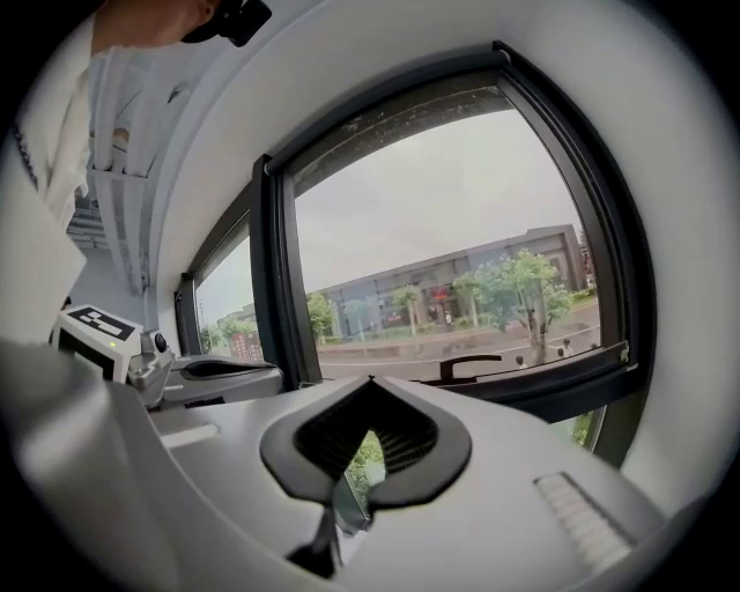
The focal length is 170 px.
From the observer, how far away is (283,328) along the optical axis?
0.462 meters

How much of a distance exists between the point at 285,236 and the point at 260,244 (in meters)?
0.079

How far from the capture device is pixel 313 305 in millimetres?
492

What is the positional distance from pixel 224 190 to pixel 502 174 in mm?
1016

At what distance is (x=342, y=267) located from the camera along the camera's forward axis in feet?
1.460

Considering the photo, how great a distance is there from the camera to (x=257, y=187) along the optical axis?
49.9cm

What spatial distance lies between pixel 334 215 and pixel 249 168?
49.6cm

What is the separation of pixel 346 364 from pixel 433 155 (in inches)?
22.35

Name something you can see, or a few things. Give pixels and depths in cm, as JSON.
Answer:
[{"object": "handle", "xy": [446, 369], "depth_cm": 32.0}]

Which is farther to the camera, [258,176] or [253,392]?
[258,176]

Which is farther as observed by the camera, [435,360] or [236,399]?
[435,360]

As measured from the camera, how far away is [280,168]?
480 millimetres

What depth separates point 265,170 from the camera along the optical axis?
1.612 feet

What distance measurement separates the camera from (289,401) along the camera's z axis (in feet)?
0.220

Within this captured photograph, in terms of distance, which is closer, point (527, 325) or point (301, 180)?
point (527, 325)

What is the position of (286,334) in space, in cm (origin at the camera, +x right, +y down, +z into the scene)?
(-24.2, 12.6, 46.0)

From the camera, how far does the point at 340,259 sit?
0.448 m

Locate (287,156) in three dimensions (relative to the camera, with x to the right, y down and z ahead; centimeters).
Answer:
(-27.2, -43.7, 45.0)
